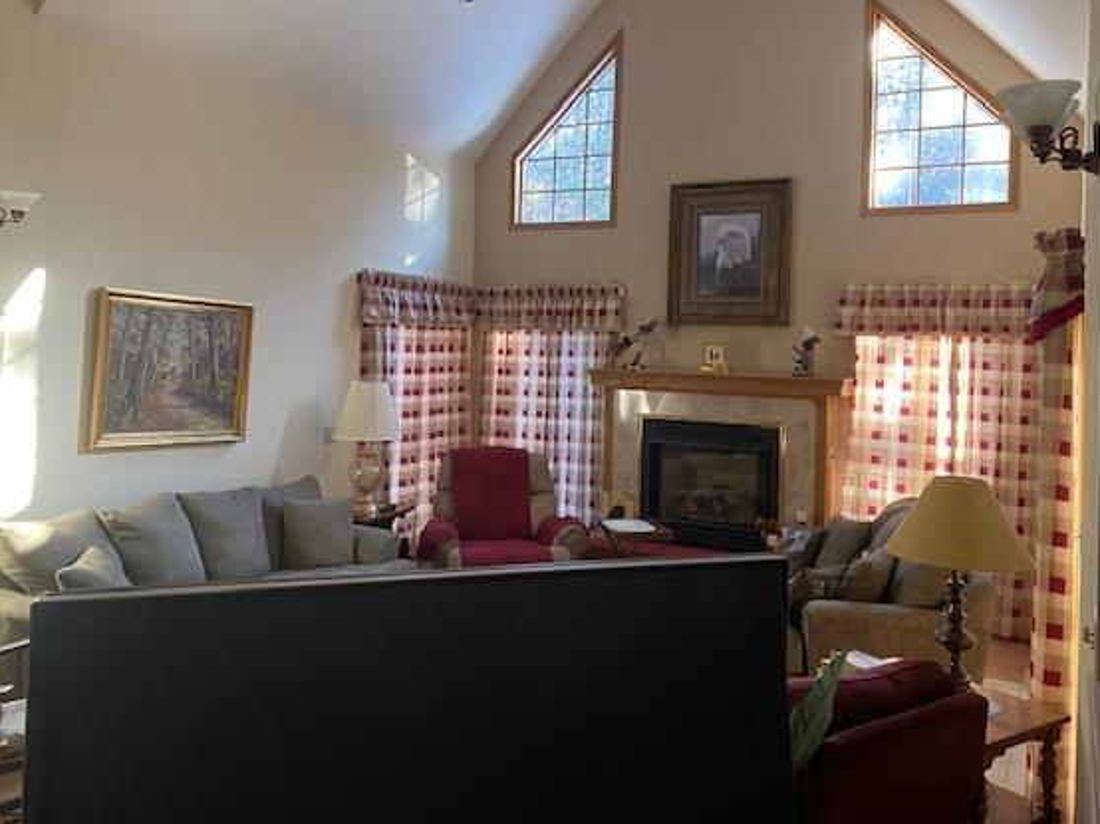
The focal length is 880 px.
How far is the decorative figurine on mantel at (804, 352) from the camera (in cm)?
645.3
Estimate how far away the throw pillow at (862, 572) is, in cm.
455.1
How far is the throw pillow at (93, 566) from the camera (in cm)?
401.6
